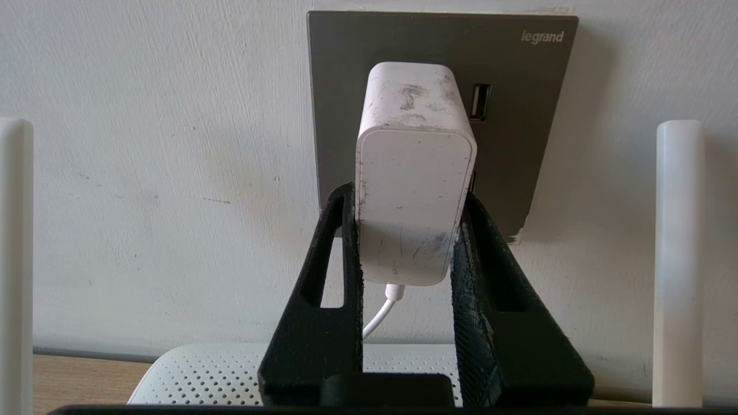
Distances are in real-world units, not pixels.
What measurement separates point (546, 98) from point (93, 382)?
291 millimetres

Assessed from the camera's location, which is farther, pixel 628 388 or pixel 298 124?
pixel 628 388

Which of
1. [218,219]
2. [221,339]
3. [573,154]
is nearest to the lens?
[573,154]

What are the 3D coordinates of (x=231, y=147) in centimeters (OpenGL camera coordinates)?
(-6.2, 3.0, -17.0)

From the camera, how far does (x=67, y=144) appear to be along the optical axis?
180 millimetres

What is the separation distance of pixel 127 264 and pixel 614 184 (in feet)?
0.821

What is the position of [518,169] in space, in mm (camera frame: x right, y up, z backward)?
(61, 18, -151)

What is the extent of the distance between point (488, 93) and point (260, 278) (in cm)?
14.6

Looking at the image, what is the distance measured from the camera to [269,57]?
0.487ft

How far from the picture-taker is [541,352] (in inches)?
2.78

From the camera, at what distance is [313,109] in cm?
14.7

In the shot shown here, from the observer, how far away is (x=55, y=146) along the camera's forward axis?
0.181 meters

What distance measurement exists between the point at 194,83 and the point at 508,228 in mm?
148

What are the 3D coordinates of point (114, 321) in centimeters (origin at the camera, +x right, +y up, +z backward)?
(-16.0, -6.8, -23.6)

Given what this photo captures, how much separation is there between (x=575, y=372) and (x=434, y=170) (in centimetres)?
5.7

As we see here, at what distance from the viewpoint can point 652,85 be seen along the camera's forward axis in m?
0.138

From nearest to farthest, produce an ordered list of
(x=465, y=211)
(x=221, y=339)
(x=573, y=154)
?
(x=465, y=211), (x=573, y=154), (x=221, y=339)

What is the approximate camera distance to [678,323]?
132 millimetres

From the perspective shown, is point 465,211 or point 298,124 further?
point 298,124

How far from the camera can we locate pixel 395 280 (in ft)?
0.420

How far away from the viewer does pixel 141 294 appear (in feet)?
0.733

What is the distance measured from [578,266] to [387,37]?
0.134m
